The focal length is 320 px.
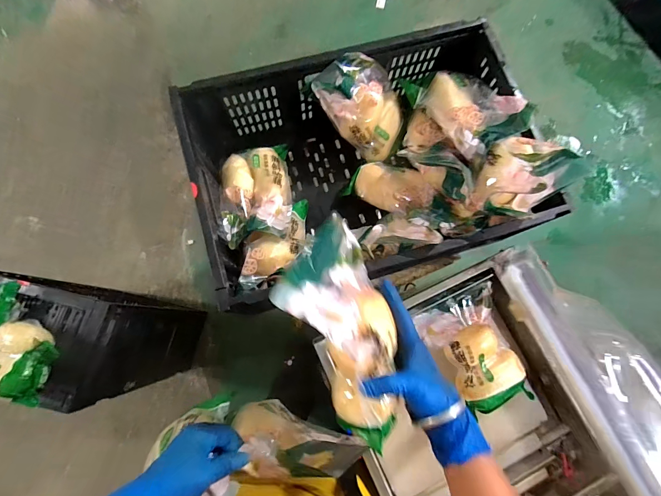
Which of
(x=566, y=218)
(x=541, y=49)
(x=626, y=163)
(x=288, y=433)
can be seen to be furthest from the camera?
(x=541, y=49)

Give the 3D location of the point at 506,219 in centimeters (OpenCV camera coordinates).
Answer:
(27.4, -4.5, 50.3)

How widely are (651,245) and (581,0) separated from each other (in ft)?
4.35

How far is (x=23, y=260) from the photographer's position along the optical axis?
1.29 meters

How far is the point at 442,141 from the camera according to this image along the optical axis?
0.64 meters

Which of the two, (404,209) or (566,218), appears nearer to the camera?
(404,209)

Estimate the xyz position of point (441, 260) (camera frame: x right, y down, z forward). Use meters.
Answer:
(0.269, 0.030, 0.777)

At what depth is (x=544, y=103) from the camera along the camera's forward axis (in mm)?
1598

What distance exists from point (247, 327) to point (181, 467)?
892 mm

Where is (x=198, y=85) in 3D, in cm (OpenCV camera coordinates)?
(-22.9, -28.3, 56.2)

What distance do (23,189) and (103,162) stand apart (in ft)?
1.24

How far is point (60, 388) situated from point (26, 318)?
0.17m

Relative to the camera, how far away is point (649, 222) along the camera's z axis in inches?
52.31

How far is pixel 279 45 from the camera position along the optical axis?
5.000 feet

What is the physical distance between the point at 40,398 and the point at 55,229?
3.301 ft

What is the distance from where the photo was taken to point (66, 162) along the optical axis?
142.8 centimetres

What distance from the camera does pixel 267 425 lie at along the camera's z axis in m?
0.48

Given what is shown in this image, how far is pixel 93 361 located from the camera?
68.1 centimetres

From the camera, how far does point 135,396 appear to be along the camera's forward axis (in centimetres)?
122.3

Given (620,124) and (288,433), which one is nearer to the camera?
(288,433)

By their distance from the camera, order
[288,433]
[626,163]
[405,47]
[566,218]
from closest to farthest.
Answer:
[288,433]
[405,47]
[566,218]
[626,163]

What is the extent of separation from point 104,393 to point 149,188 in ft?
3.14
